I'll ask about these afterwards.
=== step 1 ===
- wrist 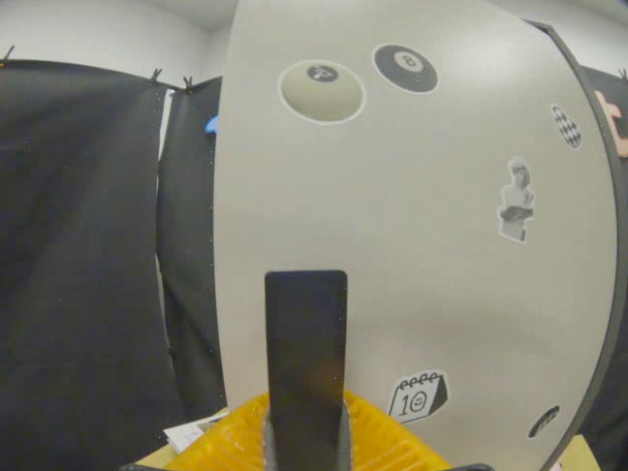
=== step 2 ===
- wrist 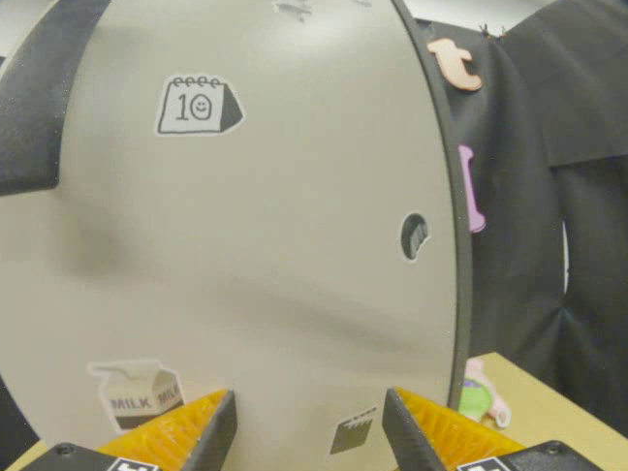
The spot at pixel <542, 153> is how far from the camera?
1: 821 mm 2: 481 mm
1
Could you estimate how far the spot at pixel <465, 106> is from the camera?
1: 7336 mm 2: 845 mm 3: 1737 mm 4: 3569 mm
2
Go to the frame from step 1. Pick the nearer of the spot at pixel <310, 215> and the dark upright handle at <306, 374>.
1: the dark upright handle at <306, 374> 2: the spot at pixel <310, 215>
1
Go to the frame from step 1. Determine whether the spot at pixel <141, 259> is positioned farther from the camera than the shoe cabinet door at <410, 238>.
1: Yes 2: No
1
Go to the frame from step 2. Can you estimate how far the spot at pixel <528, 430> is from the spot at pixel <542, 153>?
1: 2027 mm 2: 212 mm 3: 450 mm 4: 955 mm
4
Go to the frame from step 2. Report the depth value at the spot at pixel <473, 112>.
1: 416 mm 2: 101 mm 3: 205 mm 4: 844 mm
4
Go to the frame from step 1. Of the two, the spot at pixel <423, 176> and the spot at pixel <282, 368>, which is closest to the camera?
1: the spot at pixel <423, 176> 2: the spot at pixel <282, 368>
2
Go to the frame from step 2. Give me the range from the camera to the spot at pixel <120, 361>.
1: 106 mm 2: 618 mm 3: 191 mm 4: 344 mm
1
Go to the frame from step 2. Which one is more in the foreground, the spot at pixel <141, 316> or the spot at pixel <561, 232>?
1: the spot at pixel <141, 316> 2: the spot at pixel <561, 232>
1
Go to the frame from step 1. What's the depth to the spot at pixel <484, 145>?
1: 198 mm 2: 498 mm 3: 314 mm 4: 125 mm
1
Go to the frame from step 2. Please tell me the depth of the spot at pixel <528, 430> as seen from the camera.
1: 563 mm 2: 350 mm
2
